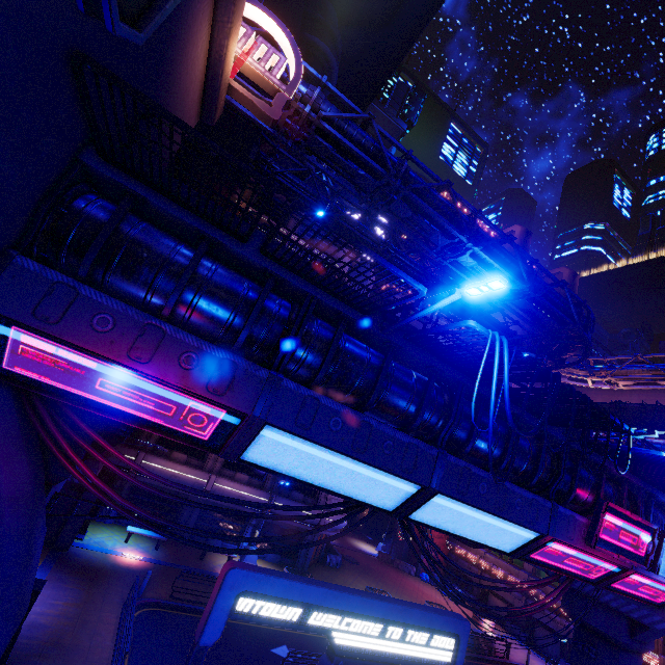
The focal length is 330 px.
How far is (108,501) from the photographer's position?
6.58 meters

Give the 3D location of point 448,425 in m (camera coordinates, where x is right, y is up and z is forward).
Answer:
(3.13, -2.51, 8.98)

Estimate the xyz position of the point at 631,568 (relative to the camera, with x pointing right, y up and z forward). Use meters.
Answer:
(10.70, -8.47, 11.91)

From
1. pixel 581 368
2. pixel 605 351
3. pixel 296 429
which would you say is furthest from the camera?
pixel 605 351

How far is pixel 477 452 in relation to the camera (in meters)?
9.88

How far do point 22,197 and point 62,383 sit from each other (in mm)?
3200

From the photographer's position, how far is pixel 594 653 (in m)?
16.1

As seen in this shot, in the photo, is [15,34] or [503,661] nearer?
[15,34]

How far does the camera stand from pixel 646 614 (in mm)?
14703

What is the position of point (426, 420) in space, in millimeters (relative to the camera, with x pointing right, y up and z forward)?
(2554, -2385, 9031)

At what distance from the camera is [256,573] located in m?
5.12

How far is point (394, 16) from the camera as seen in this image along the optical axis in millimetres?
48000

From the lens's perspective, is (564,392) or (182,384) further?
(564,392)

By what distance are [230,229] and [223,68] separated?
6.23 metres

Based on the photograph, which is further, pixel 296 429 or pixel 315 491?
pixel 315 491

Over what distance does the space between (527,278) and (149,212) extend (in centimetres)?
1876

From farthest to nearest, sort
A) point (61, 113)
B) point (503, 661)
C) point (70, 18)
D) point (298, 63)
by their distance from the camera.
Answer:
point (503, 661) → point (298, 63) → point (61, 113) → point (70, 18)

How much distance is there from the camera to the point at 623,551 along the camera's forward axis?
11.4 meters

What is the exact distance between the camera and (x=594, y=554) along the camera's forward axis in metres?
11.1

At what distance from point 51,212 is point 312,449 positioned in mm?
6720

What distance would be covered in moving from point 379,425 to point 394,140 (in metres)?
13.8

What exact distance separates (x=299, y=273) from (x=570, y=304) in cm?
2002

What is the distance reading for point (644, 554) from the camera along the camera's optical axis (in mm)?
11828
